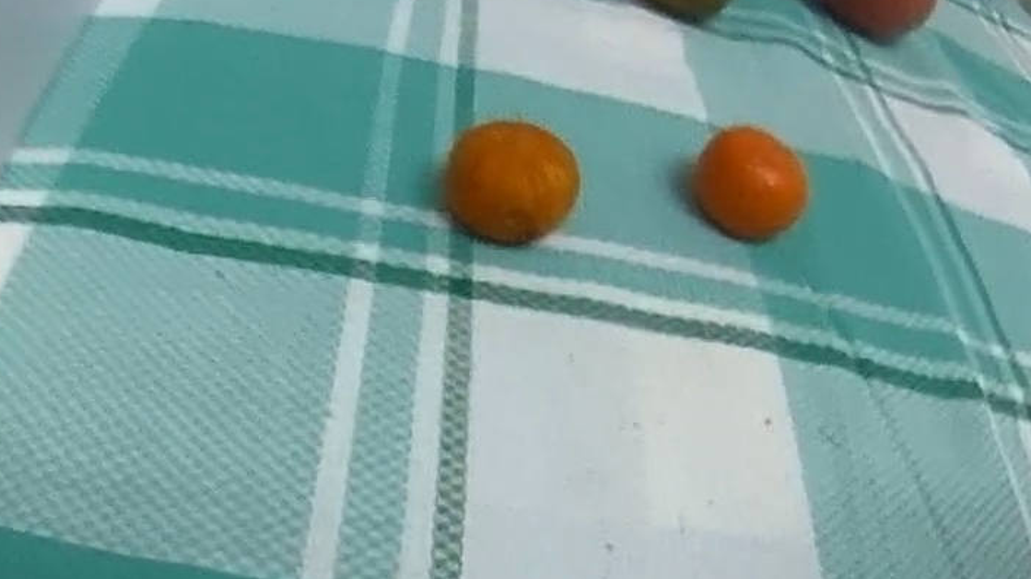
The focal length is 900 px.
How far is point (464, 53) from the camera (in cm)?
26.5
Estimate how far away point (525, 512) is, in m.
0.169
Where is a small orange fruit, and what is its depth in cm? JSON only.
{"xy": [509, 180], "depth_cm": 20.1}
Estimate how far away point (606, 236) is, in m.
0.222
